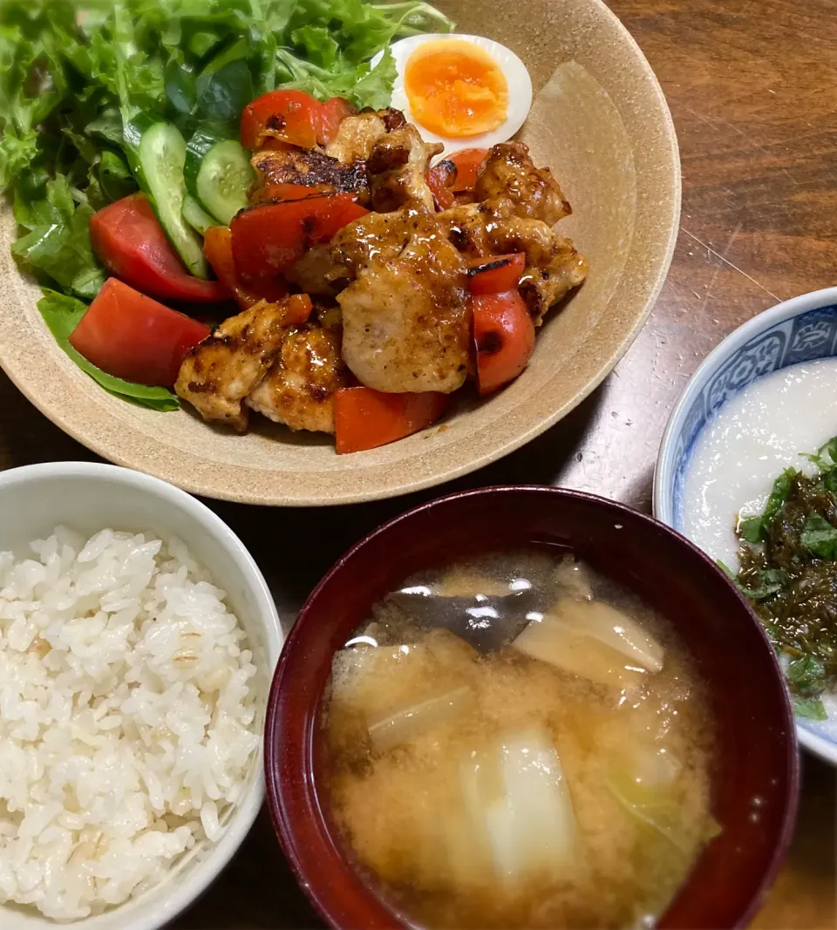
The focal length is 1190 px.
What depth does the camera see the cucumber slice at (166, 184) at?
(1) 21.5 centimeters
(2) 36.1 centimeters
2
i need the depth for the grilled chicken piece at (405, 306)
(1) 127.0 centimeters
(2) 17.1 centimeters
(3) 33.4 centimeters
(4) 65.1 centimeters
3
Tell me the distance from the camera to the spot at pixel (601, 796).
(1) 39.2 centimeters
(2) 27.4 centimeters
(3) 56.0 centimeters
2
Looking at this photo, would you say the spot at pixel (411, 608) is nearer to the camera than the spot at pixel (207, 158)?
(1) No
(2) Yes
2
How far off is the soft-boiled egg half from whoever took this picture?
(1) 12.0 centimeters
(2) 27.0 centimeters
(3) 40.4 centimeters
(4) 18.0 centimeters
3
Tell me the distance from the camera to the spot at pixel (823, 265).
(1) 38.7 centimeters
(2) 67.7 centimeters
1
what's the real distance the soft-boiled egg half at (459, 89) to the grilled chicken piece at (405, 306)
(1) 20.7 centimeters
(2) 10.9 centimeters
2
